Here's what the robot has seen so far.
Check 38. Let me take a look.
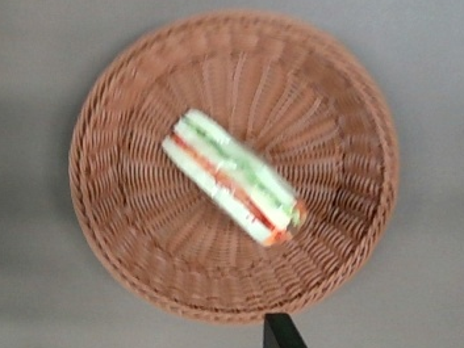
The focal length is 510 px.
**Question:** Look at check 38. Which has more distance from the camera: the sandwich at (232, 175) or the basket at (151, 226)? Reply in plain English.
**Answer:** The basket.

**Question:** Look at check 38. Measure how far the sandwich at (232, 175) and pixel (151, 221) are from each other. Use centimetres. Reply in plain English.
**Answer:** ~12.9cm

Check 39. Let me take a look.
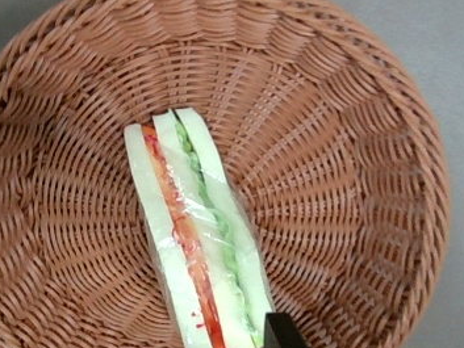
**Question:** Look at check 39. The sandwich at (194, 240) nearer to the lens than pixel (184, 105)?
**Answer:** Yes.

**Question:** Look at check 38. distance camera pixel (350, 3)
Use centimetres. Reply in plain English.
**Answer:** It's roughly 47.3cm from the lens.

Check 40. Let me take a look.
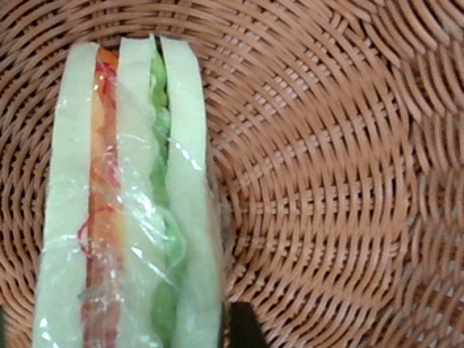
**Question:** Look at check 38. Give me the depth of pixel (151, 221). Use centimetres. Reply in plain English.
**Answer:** 51.0cm.

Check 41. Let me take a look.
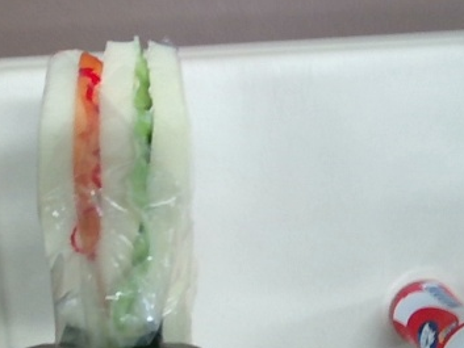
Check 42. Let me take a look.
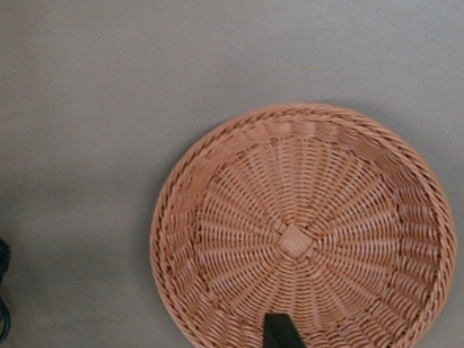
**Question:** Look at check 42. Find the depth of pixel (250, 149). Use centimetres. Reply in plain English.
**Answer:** Maybe 53.4cm.

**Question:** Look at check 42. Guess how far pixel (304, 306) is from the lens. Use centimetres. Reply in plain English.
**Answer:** Depth: 56.6cm.

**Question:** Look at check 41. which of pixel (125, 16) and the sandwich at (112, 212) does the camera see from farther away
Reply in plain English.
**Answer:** Pixel (125, 16) is farther.

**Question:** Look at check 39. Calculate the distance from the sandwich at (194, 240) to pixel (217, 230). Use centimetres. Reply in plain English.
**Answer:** Roughly 1.3cm in a straight line.

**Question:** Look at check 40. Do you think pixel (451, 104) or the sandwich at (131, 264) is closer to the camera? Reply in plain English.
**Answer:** I'd say the sandwich at (131, 264).

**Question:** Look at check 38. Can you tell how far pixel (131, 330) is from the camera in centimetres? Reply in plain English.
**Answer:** Maybe 56.3cm.

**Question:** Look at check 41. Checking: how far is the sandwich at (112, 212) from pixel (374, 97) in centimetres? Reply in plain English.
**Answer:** Best guess: 27.8cm.

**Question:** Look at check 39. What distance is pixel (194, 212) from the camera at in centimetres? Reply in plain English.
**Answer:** I'd say 26.6cm.

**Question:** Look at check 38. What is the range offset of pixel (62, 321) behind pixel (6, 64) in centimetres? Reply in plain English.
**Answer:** My estimate is 8.9cm.

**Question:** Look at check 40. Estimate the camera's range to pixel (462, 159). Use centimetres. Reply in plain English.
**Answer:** 18.8cm.

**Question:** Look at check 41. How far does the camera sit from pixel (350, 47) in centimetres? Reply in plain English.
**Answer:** 35.7cm, roughly.

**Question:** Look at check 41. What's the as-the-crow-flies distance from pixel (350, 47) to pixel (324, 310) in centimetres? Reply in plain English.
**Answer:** Close to 19.5cm.

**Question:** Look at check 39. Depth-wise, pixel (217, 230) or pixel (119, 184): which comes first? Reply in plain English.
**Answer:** Pixel (217, 230), by the look of it.

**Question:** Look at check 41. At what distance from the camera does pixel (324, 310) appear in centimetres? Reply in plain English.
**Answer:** Approximately 39.8cm.

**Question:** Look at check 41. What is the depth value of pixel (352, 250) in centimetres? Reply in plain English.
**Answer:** Around 39.2cm.

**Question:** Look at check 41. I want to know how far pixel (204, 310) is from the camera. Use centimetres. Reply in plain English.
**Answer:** 37.4cm or so.

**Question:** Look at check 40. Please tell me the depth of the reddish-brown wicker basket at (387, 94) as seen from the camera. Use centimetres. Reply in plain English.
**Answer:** That's 20.0cm.

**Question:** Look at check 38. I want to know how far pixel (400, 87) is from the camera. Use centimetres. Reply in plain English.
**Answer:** 50.1cm or so.

